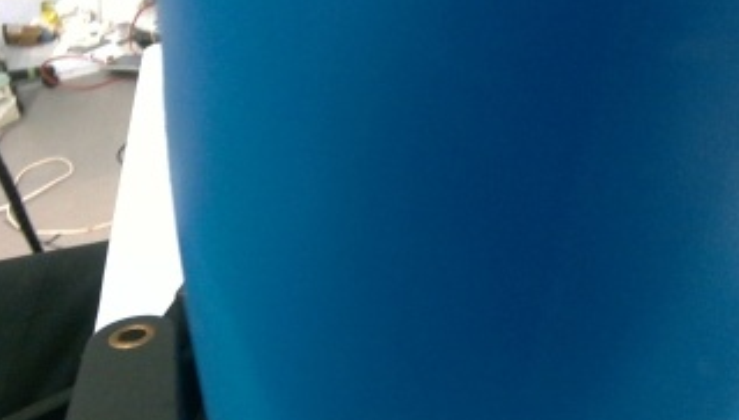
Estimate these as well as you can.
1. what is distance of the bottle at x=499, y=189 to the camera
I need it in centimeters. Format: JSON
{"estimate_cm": 4.5}
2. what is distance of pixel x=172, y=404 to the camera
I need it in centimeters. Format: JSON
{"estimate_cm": 6.8}
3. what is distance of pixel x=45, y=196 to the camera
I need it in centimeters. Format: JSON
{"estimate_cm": 156.5}
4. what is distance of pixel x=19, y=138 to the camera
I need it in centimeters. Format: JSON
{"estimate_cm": 189.9}
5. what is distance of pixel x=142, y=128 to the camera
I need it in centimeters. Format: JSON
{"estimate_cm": 40.7}
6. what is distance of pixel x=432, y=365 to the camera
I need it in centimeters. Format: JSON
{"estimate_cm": 5.2}
